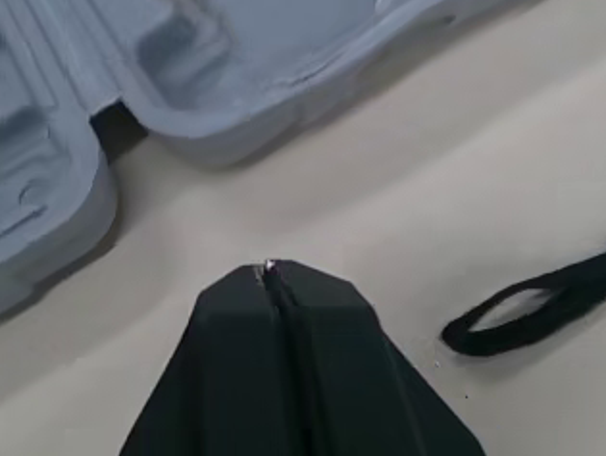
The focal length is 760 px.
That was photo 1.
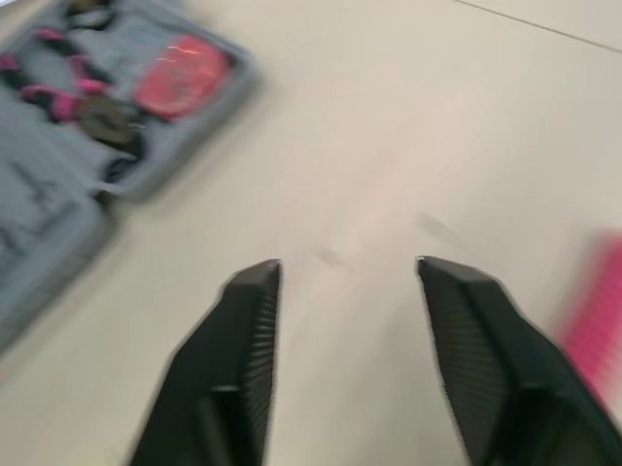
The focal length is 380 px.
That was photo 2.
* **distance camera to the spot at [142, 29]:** 29.6 cm
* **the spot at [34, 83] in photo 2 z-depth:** 28.2 cm
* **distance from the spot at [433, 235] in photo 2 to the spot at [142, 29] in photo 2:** 27.3 cm
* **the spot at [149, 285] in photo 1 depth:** 15.2 cm
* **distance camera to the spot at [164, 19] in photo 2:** 28.6 cm
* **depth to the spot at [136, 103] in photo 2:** 24.8 cm
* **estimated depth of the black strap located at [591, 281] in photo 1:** 14.0 cm
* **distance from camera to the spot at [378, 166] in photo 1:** 15.6 cm
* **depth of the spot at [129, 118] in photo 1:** 16.9 cm
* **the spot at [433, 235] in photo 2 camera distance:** 18.9 cm
